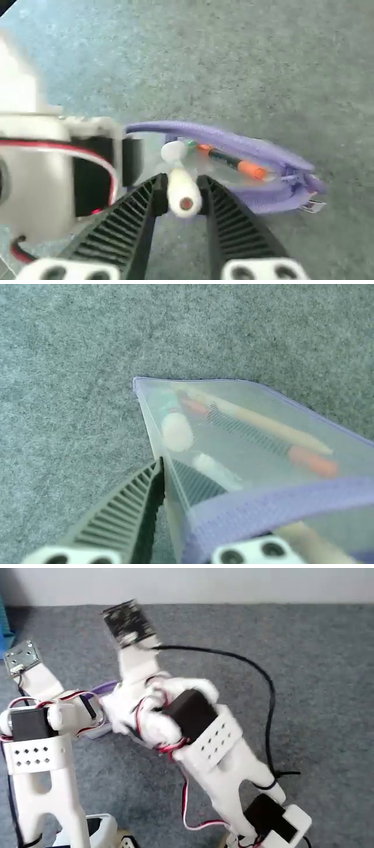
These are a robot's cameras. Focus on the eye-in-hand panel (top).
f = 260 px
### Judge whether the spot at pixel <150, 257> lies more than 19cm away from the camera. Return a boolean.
True

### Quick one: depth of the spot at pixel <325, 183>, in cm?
About 29.7cm

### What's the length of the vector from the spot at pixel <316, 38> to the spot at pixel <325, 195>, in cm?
About 21.1cm

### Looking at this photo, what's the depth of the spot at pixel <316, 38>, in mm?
About 359mm

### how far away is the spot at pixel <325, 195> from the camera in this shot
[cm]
About 29.4cm

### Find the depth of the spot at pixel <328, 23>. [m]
About 0.363m

